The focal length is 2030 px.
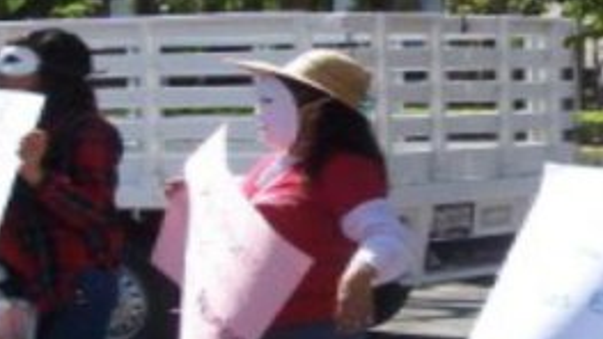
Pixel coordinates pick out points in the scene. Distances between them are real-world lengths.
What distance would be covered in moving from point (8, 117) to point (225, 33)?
3659 millimetres

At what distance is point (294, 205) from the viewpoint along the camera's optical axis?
5124mm

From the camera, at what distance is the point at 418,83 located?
31.6 feet

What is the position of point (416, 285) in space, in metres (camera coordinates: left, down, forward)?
(-0.54, 0.55, 9.54)

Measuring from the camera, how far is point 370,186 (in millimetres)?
5125

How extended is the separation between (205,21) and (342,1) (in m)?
31.7

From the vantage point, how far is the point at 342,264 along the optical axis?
203 inches

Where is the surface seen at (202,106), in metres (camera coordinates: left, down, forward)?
(0.45, -0.29, 9.29)

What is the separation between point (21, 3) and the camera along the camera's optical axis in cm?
2749

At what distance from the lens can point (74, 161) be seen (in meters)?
5.82

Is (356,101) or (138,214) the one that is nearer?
(356,101)

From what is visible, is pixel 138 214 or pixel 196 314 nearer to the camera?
pixel 196 314

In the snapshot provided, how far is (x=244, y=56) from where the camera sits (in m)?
9.22

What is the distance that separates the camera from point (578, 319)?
4228mm

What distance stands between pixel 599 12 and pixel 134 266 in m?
15.0

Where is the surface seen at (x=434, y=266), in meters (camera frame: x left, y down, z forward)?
(-0.63, 0.46, 9.59)

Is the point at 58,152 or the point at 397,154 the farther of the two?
the point at 397,154

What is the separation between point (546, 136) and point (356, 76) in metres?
5.42

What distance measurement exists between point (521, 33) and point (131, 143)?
2.21 m

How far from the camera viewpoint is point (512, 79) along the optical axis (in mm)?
10285

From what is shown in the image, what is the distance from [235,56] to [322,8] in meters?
29.0
